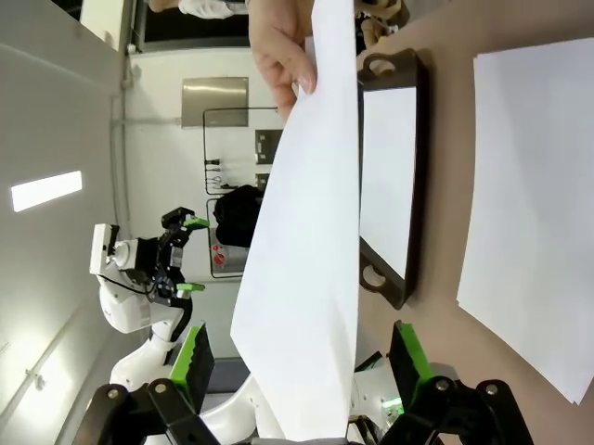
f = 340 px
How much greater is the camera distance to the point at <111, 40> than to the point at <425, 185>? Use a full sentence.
The point at <111, 40> sits deeper in the scene than the point at <425, 185>, by 233.5 centimeters.
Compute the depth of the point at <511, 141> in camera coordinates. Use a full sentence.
Looking through the camera, the point at <511, 141> is about 27.3 centimeters away.
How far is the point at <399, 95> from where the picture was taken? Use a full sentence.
The point at <399, 95> sits 48.5 centimeters from the camera.
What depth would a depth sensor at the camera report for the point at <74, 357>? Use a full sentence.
The point at <74, 357> lies at roughly 229.3 centimeters from the camera.
